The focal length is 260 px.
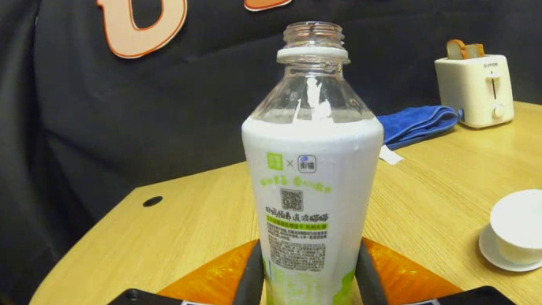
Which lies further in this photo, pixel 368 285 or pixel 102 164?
pixel 102 164

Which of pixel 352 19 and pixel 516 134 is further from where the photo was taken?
pixel 352 19

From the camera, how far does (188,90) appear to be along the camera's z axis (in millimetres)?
536

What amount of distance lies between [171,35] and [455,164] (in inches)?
24.45

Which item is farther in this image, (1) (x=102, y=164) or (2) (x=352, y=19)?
(1) (x=102, y=164)

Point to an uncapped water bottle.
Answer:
(310, 215)

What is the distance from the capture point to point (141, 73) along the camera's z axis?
52.4cm

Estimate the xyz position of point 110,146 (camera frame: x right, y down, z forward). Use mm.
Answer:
(-450, -6, 600)

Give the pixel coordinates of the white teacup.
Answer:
(534,225)

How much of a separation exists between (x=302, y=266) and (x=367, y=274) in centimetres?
3.1

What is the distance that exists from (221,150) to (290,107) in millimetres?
528

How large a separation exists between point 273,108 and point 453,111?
0.459 m

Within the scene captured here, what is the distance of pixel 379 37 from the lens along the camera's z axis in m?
0.467

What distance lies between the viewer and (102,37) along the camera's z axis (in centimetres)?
49.8

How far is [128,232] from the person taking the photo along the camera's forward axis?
0.378 metres

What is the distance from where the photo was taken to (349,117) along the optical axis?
0.082 metres

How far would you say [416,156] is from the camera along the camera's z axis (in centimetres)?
35.8

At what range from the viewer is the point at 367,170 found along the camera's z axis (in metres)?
0.087

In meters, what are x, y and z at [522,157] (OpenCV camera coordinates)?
(0.343, 0.019, 0.218)
